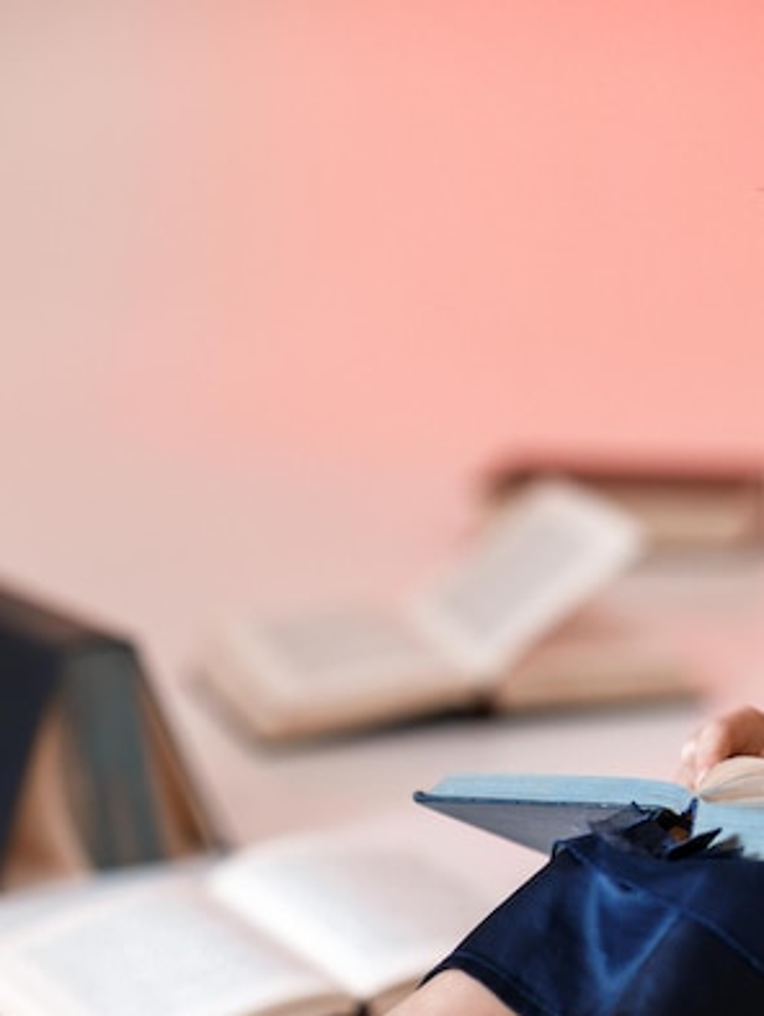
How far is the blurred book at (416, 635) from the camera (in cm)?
246.2
